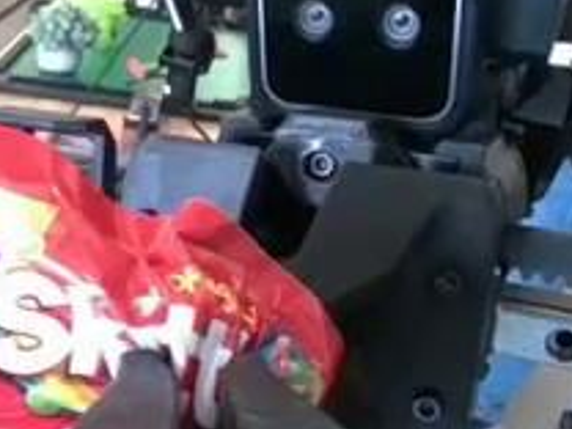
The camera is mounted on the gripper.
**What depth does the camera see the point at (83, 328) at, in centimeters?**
Roughly 10.4cm from the viewpoint.

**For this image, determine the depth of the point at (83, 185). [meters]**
Maybe 0.119m.

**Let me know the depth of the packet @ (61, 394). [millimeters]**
103mm from the camera.

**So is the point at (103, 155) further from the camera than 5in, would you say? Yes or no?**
Yes

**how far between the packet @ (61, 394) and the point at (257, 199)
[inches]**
About 3.4in, straight-line.

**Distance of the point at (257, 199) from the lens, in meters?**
0.184m, roughly.

